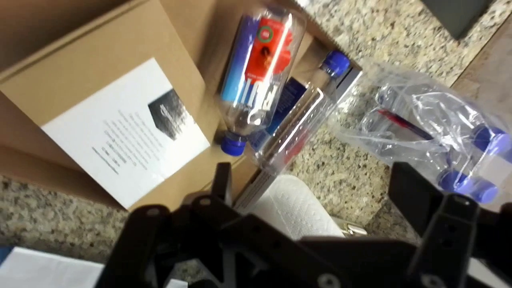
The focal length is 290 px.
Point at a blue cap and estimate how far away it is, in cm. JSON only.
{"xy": [337, 61], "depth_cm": 37.8}
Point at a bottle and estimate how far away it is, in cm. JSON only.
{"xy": [271, 30], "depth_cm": 31.1}
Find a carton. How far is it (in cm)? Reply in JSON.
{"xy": [171, 35], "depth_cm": 30.3}
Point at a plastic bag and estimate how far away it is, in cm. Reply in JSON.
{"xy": [427, 128], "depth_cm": 34.3}
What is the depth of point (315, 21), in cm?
35.5
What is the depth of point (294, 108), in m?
0.376
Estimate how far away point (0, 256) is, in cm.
37.8
